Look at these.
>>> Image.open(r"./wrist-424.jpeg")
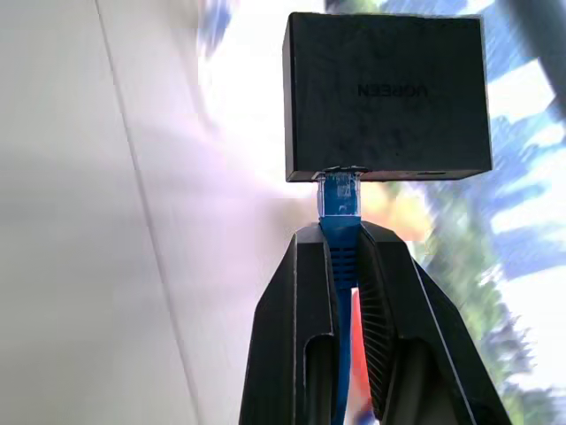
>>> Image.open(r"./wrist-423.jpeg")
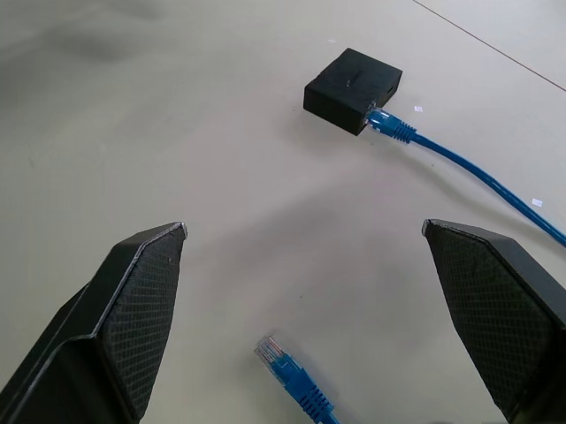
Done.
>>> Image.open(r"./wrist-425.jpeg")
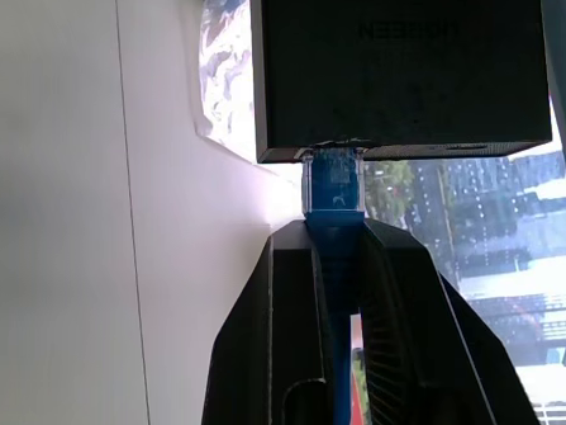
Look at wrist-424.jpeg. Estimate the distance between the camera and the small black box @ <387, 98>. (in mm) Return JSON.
{"value_mm": 90}
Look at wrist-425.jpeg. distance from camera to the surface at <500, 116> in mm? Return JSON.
{"value_mm": 92}
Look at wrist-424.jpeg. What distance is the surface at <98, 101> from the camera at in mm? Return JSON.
{"value_mm": 232}
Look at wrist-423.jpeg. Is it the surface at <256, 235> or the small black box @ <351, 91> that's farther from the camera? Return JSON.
{"value": "small black box @ <351, 91>"}
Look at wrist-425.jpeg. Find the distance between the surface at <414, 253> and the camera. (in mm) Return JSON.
{"value_mm": 82}
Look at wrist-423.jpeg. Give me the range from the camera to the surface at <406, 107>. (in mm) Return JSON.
{"value_mm": 214}
